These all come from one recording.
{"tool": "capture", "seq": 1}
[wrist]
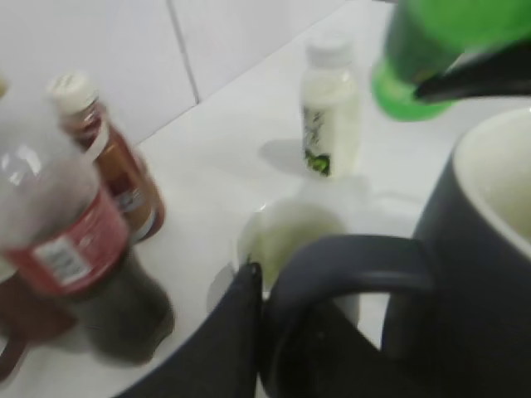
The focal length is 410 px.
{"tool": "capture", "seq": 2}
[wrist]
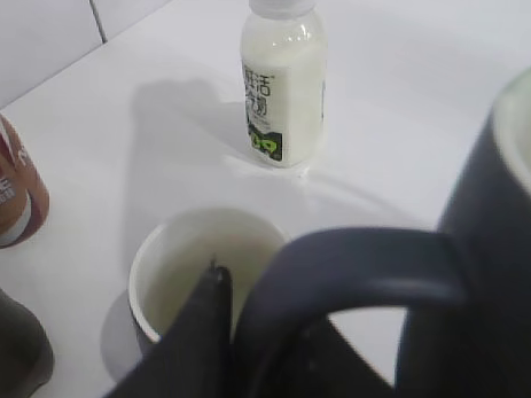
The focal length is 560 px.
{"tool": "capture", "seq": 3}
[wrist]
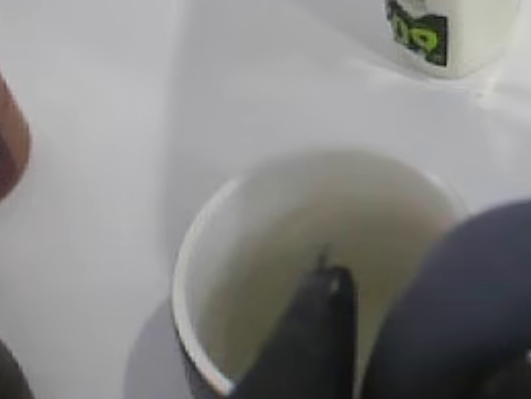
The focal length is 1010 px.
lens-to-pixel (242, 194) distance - 28.1 centimeters
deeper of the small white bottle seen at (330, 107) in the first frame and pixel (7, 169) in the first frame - the small white bottle seen at (330, 107) in the first frame
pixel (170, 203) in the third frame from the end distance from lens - 42.3 centimeters
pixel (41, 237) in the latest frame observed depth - 39.0 centimeters
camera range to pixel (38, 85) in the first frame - 39.0 centimeters
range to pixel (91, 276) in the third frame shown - 37.7 centimeters
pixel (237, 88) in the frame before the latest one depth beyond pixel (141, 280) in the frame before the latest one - 20.6 centimeters
